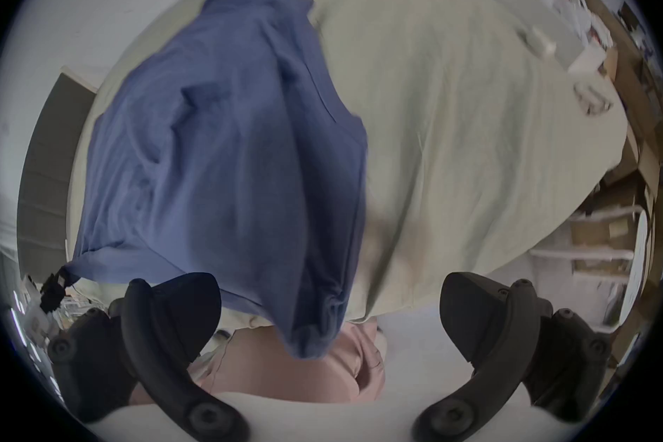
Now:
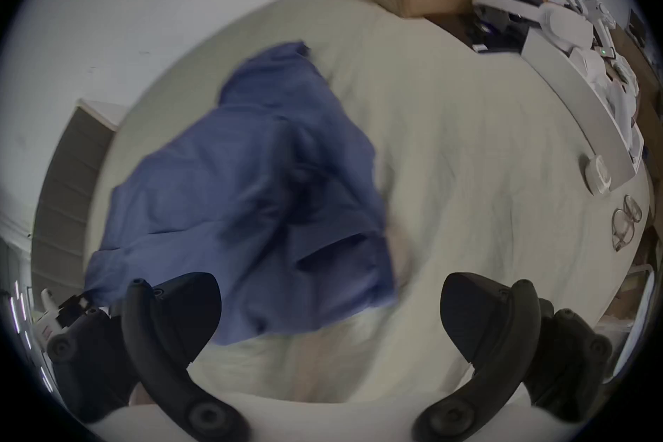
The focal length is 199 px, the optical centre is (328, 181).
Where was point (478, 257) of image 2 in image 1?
[401, 50]
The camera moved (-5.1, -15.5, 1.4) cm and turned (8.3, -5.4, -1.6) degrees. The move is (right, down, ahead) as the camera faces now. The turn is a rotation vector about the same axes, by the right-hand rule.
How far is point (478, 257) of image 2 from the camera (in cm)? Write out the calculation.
Same point in image 1: (401, 50)
Lens distortion: too large to triangulate
Depth ≈ 13.3 cm
